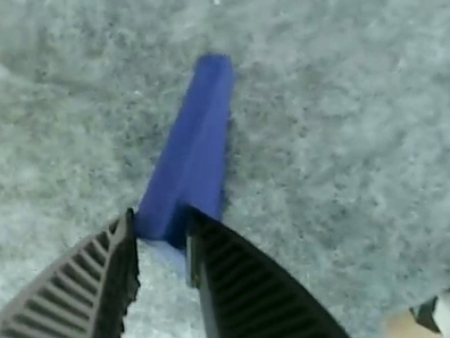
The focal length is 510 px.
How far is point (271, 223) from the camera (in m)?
0.141
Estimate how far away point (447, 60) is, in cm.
12.2
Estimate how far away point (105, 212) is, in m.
0.141
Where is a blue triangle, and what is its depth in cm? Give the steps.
Pixel: (189, 175)
Edges: (167, 243), (233, 76)
Size in pixels = √((233 − 167)² + (243 − 76)²) = 180 px
Real size ≈ 4.3 cm
Distance = focal length × real size / size in pixels = 510 × 4.3 / 180 = 12.2 cm
